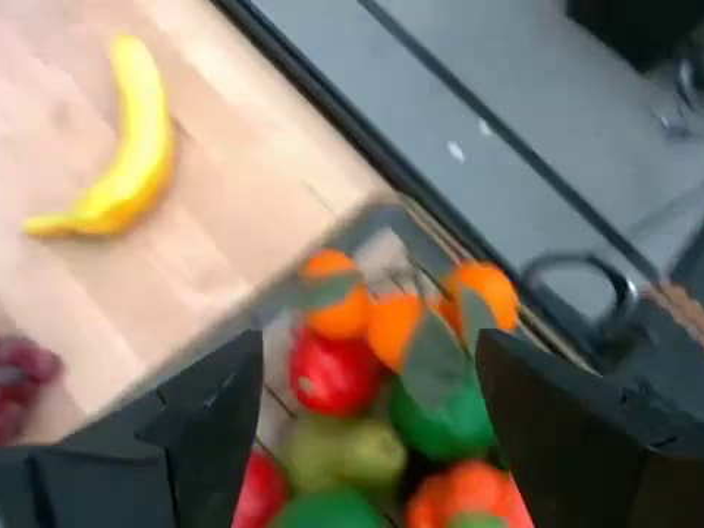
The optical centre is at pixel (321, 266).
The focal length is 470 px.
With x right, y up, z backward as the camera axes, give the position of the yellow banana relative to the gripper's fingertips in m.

(-0.153, 0.071, -0.227)

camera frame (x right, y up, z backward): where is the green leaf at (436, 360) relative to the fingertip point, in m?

(0.042, -0.025, -0.112)

